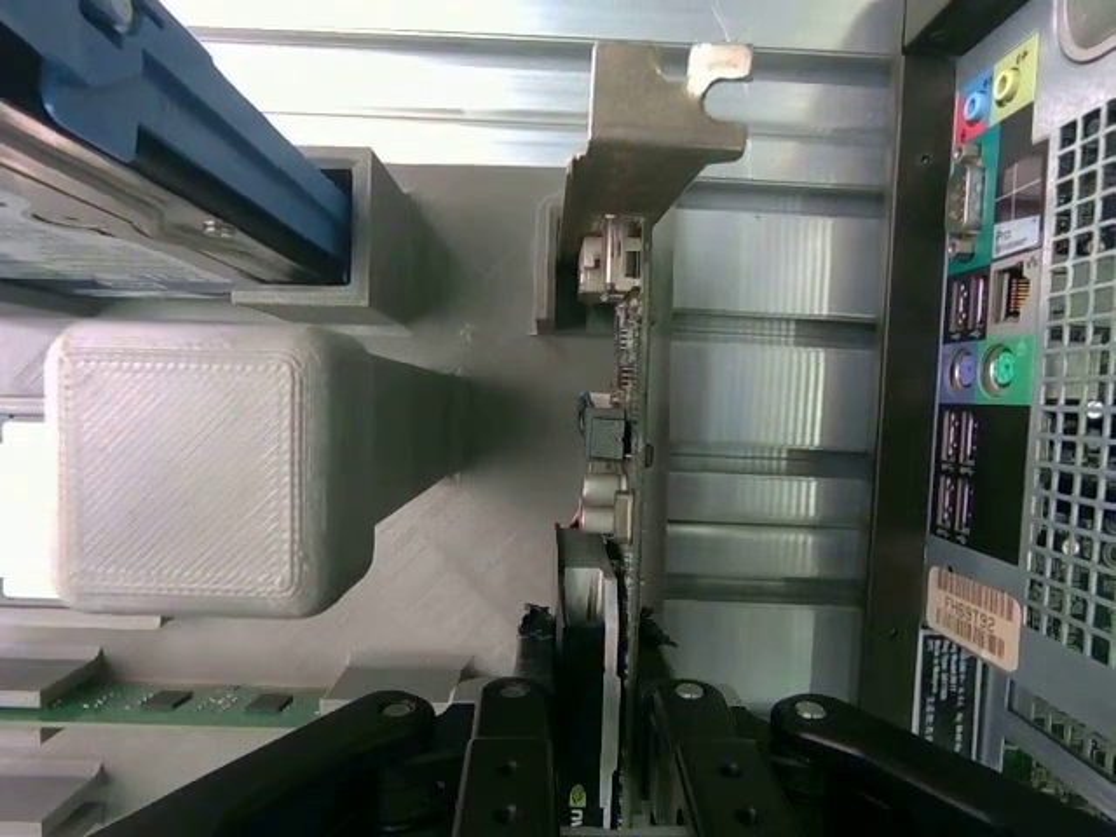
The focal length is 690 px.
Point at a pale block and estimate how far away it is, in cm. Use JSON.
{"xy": [210, 469], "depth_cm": 6.3}
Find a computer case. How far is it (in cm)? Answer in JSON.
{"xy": [1068, 349], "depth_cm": 14.4}
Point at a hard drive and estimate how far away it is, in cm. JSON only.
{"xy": [168, 157], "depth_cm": 9.4}
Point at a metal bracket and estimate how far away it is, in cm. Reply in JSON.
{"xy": [642, 140], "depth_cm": 8.0}
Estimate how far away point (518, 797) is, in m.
0.076
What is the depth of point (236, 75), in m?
0.207
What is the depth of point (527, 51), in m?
0.205
